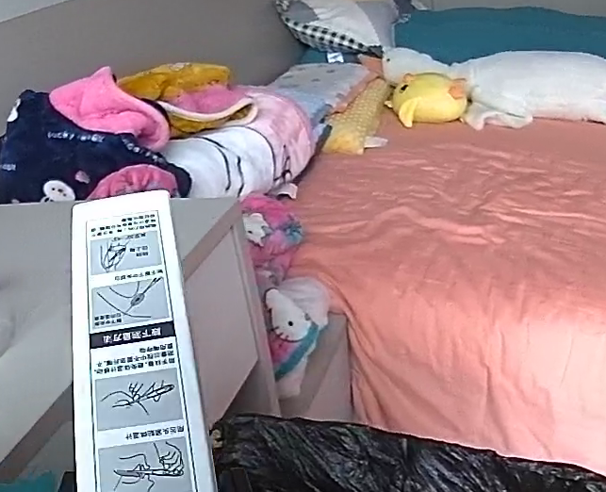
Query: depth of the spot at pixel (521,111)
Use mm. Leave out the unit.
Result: 1476
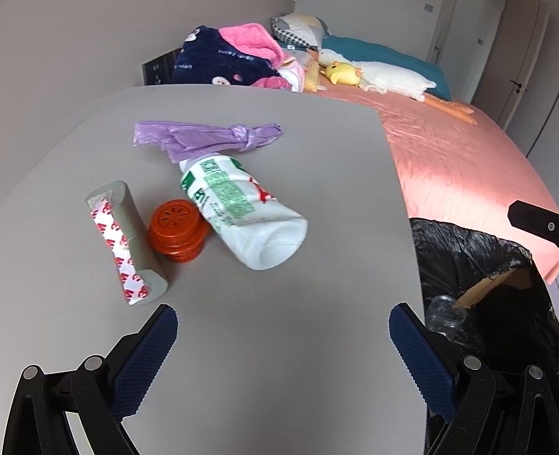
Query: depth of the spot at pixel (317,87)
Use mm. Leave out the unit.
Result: 1211
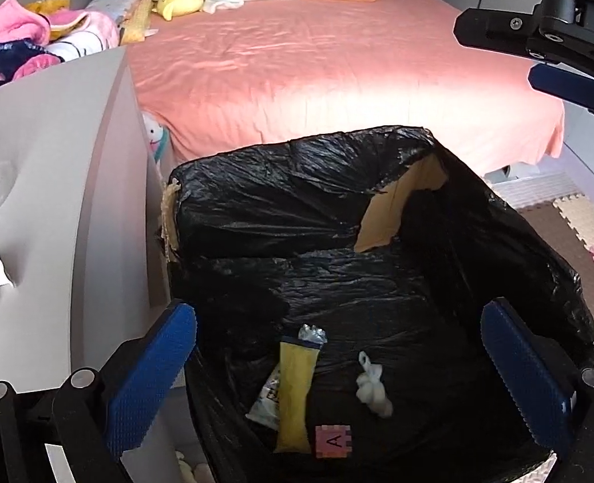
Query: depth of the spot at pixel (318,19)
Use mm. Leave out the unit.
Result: 1175
